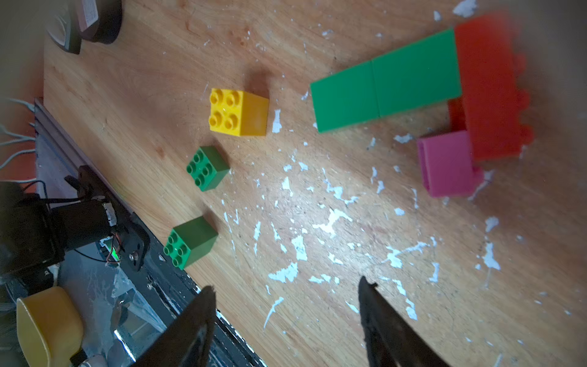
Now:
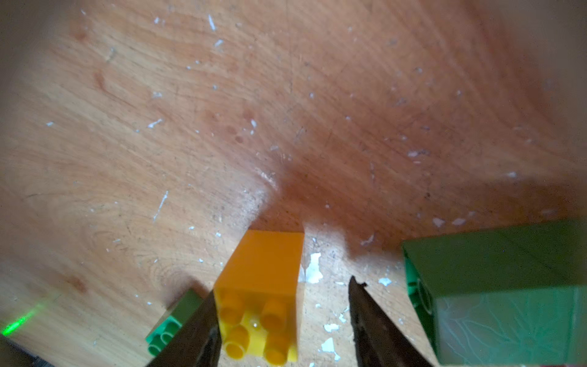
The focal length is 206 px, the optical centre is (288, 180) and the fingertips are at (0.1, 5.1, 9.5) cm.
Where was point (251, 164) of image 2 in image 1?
[247, 56]
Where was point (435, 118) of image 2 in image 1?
[333, 10]
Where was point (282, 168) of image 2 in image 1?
[261, 56]
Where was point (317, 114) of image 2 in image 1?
[277, 21]
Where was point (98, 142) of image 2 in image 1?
[182, 58]
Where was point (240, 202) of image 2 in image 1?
[240, 82]
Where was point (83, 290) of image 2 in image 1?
[162, 155]
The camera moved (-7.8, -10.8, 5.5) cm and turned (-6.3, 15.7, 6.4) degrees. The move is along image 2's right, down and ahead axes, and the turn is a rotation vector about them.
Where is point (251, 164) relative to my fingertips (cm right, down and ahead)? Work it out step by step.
In image 1: (247, 56)
Lens distortion: small, but non-square pixels can throw off triangulation
Depth by eye ~ 10.0 cm
Right of the camera = (x - centre x) * depth / focal length = (251 - 288) * 10.0 / 206 = -1.8 cm
Down from the camera = (y - centre y) * depth / focal length = (164 - 180) * 10.0 / 206 = -0.8 cm
From the fingertips = (right, down, depth) - fingertips = (-1.8, -0.8, 10.0) - (0.1, 5.1, 9.5) = (-1.9, -5.9, 0.5) cm
Between the fingers? no
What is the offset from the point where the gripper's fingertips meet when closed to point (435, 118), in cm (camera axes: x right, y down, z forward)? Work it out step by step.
In image 1: (333, 10)
Lens distortion: small
Without the rotation = (333, 10) rotated by (6.3, -15.7, -6.4) degrees = (255, -31)
Parallax in x = 255 - 435 = -180 px
Pixels from centre = 255 - 288 = -33 px
Depth = (focal length * move right - pixels from centre * move ahead) / parallax = (206 * (-7.8) - (-33) * 5.5) / (-180) = (-1606.8 - (-181.5)) / (-180) = -1425.3 / (-180) = 7.9 cm
Right of the camera ~ 5.7 cm
Down from the camera ~ -2.2 cm
From the fingertips = (right, down, depth) - fingertips = (5.7, -2.2, 7.9) - (0.1, 5.1, 9.5) = (5.6, -7.3, -1.6) cm
Between the fingers? no
